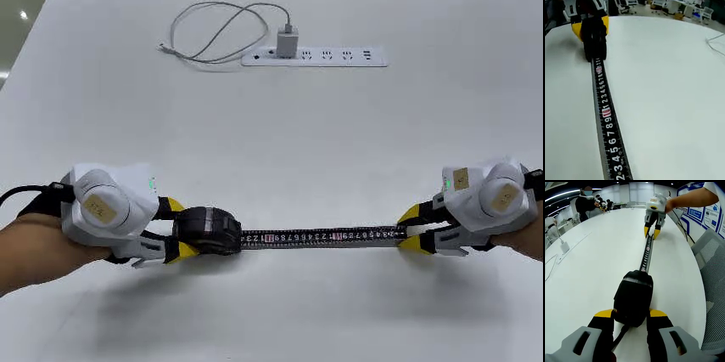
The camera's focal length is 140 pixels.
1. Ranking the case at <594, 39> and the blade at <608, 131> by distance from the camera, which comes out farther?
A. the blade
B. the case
B
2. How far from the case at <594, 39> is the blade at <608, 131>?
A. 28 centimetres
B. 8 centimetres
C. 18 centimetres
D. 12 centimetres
C
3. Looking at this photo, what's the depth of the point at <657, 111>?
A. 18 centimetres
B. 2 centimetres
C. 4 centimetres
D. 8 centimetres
A
